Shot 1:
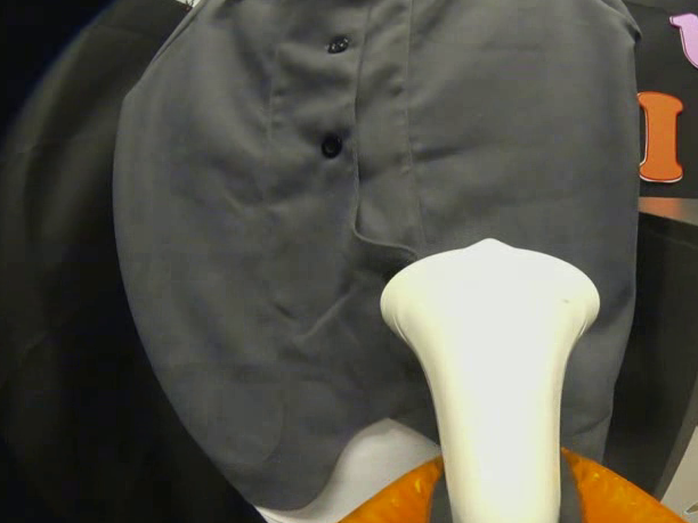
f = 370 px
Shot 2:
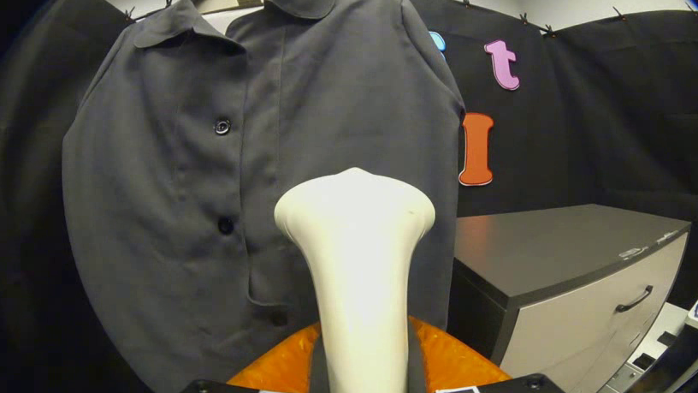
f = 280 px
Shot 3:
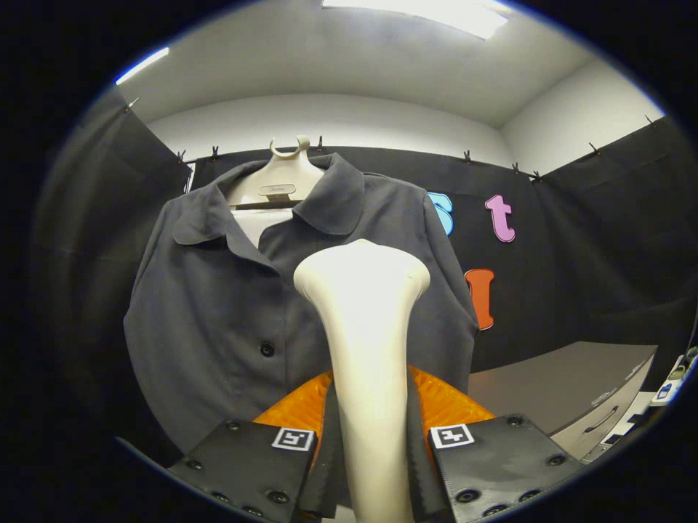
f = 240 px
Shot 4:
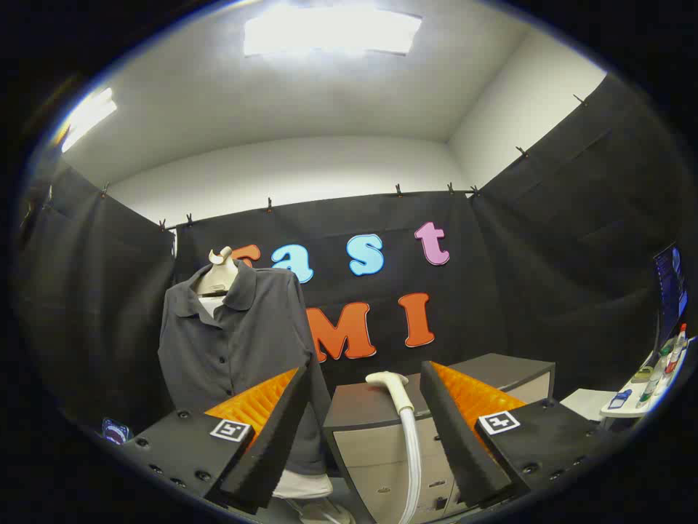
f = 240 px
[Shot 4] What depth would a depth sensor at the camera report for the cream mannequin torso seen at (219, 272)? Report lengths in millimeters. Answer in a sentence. The image puts the cream mannequin torso seen at (219, 272) at a depth of 607 mm.
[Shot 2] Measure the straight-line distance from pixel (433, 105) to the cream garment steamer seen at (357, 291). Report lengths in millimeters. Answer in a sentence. The actual distance between pixel (433, 105) and the cream garment steamer seen at (357, 291) is close to 205 mm.
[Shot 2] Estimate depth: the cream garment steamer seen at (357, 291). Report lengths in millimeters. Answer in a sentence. The z-distance from the camera to the cream garment steamer seen at (357, 291) is 115 mm.
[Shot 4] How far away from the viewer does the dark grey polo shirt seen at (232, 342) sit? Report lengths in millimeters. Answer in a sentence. The camera depth at the dark grey polo shirt seen at (232, 342) is 500 mm.
